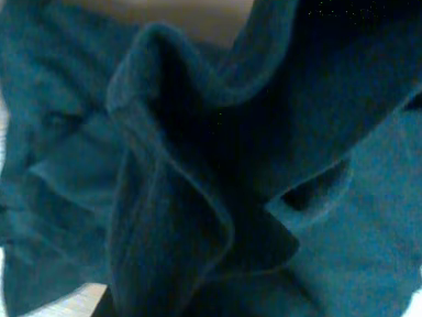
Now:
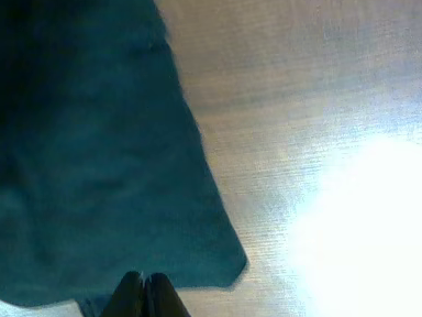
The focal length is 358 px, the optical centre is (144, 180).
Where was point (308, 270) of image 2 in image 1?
out of view
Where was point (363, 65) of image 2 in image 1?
out of view
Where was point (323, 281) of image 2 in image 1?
out of view
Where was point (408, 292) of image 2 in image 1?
out of view
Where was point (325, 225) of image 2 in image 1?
out of view
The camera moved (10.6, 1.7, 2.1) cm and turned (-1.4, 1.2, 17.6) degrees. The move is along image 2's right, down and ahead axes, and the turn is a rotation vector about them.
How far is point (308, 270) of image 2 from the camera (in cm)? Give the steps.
In image 1: out of view, so can't triangulate
Depth by eye ≈ 23.4 cm
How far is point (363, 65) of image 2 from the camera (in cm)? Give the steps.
In image 1: out of view, so can't triangulate
Depth by eye ≈ 18.9 cm
